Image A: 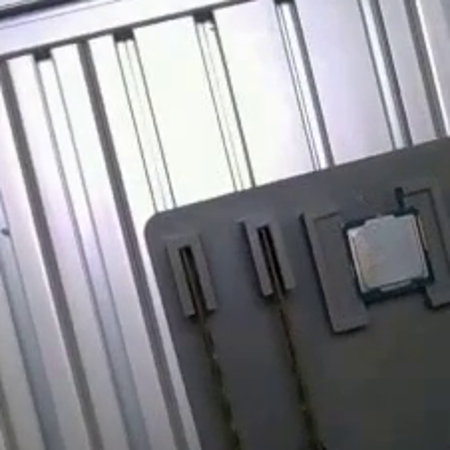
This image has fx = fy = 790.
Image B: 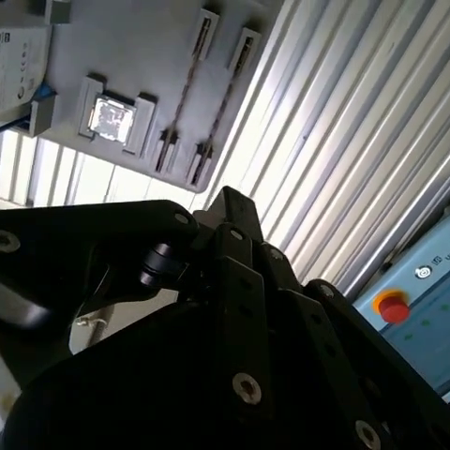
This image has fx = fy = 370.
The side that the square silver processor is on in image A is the right.
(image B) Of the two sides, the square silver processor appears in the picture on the left.
